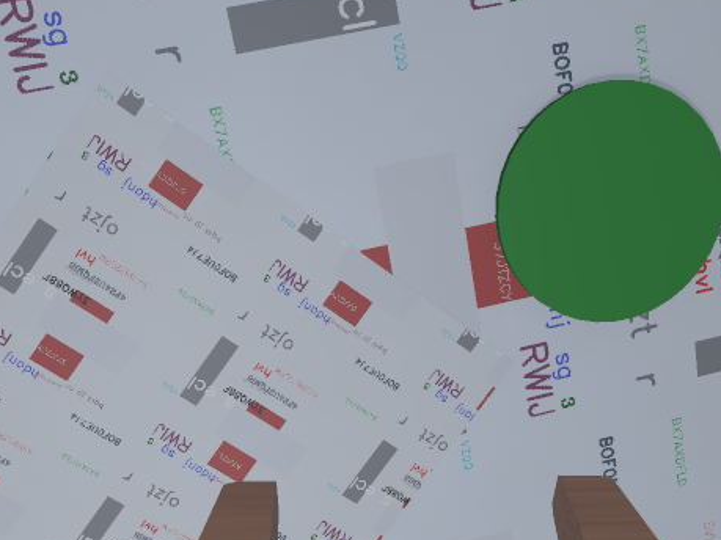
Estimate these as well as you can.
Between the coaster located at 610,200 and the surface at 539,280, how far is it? The distance separating the surface at 539,280 and the coaster located at 610,200 is roughly 4.6 centimeters.
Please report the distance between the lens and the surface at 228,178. The surface at 228,178 has a depth from the camera of 34.0 centimeters.
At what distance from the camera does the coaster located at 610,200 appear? The coaster located at 610,200 is at a depth of 36.4 centimeters.
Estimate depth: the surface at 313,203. Measured from the camera, the surface at 313,203 is 34.8 centimeters away.
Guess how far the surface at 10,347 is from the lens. The distance from the camera to the surface at 10,347 is 33.9 centimeters.
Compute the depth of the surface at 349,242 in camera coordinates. The camera sees the surface at 349,242 at a depth of 35.3 centimeters.
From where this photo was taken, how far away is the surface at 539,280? The z-distance from the camera to the surface at 539,280 is 36.6 centimeters.
